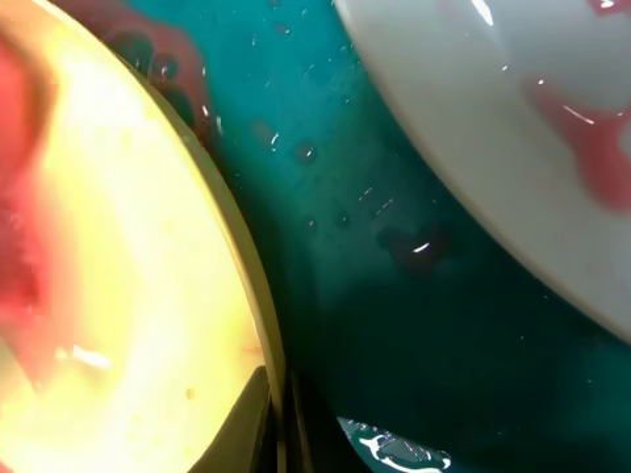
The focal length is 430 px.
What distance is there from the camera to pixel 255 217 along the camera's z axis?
9.6 centimetres

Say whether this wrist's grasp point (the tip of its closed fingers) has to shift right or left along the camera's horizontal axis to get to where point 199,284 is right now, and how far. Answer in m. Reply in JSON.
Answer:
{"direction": "left", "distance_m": 0.020}

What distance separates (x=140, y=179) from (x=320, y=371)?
0.064 meters

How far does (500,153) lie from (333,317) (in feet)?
0.160

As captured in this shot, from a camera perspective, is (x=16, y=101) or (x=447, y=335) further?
(x=16, y=101)

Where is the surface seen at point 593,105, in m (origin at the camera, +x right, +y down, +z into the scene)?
(0.041, -0.019, 0.066)

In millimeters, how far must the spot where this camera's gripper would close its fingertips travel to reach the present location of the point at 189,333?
28

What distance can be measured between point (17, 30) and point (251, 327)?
0.100m

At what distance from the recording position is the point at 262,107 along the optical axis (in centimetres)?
9.1

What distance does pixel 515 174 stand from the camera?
6.3cm

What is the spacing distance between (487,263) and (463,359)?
0.066 feet

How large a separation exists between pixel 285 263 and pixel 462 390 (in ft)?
0.146

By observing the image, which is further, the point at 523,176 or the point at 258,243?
the point at 258,243

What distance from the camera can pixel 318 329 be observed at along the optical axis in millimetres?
96

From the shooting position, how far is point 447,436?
9.0cm

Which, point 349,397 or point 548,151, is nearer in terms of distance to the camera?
point 548,151

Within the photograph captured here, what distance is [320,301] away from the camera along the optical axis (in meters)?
0.094

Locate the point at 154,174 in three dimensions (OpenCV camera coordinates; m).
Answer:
(-0.040, -0.015, 0.102)

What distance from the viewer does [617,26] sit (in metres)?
0.063

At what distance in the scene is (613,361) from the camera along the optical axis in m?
0.078

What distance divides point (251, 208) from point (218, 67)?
0.032 meters

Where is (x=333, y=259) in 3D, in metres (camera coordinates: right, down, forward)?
(0.004, 0.005, 0.092)

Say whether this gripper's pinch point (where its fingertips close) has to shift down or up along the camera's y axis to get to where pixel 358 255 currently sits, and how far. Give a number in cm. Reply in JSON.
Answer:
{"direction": "up", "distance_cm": 3.1}

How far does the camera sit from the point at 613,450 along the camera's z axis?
81 millimetres

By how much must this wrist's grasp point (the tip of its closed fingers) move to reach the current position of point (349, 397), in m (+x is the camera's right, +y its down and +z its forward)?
(0.015, 0.002, 0.002)

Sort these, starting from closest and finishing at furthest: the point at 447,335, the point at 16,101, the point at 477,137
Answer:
the point at 477,137
the point at 447,335
the point at 16,101

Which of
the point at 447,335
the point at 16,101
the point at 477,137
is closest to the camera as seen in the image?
the point at 477,137
